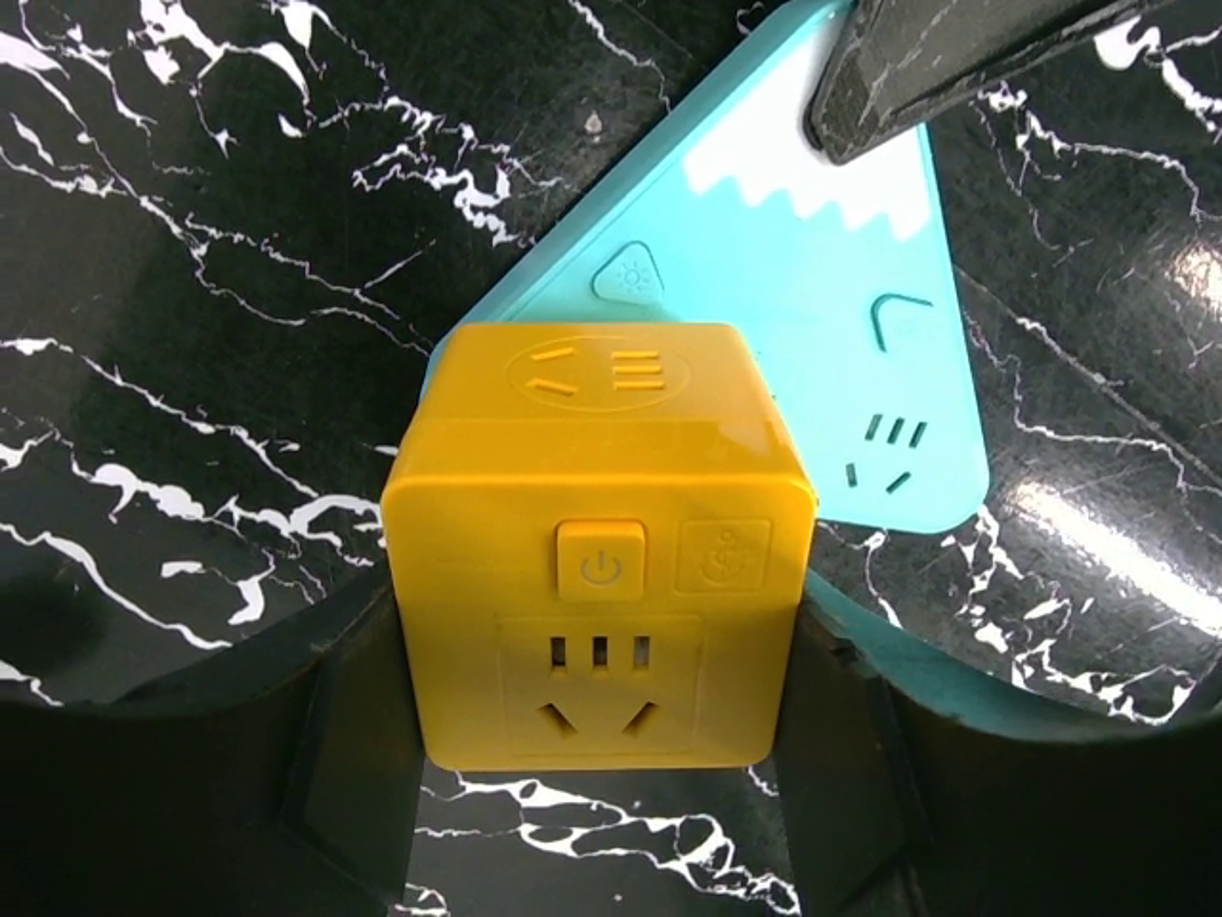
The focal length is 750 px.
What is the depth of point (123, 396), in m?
0.194
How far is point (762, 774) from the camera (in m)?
0.256
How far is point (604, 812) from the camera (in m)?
0.251
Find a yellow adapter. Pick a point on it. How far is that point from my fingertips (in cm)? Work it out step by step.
Where the fingertips would meet: at (604, 562), depth: about 14.9 cm
Yellow adapter: at (600, 495), depth: about 9.7 cm
Ahead = object depth - fingertip depth = 9.7 - 14.9 = -5.2 cm
Right of the fingertips: about 0.0 cm
Down from the fingertips: about -1.5 cm
Straight-line distance = sqrt(ahead^2 + right^2 + down^2) = sqrt((-5.2)^2 + 0.0^2 + (-1.5)^2) = 5.4 cm
